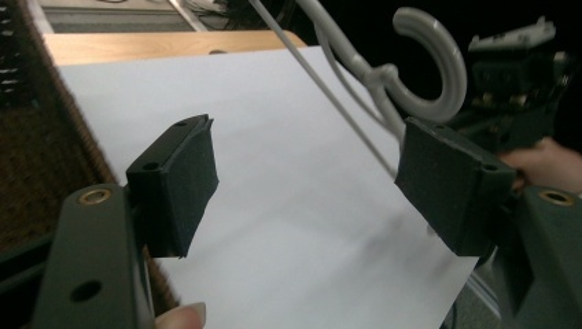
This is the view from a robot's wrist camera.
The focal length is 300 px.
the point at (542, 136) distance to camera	25.5 centimetres
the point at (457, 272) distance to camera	39.5 centimetres
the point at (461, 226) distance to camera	8.3 centimetres
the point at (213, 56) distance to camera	50.0 centimetres
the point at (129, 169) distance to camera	7.5 centimetres
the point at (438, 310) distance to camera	34.3 centimetres
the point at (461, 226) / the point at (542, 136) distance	24.5 centimetres
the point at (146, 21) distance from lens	160.3 centimetres
